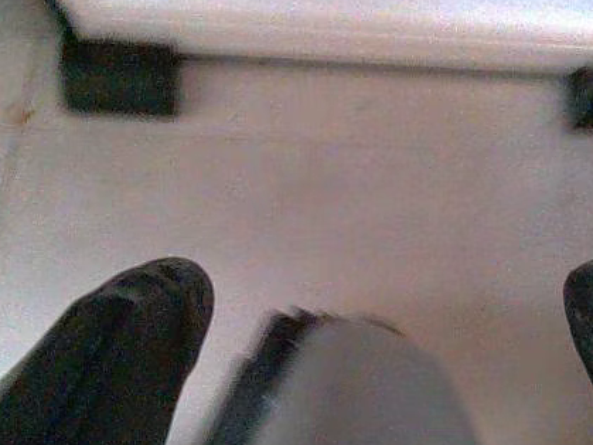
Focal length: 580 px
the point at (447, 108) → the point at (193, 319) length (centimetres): 54
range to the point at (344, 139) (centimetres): 58
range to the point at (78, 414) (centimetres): 6
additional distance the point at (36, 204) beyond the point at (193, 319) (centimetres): 47
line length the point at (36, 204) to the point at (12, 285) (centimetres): 8
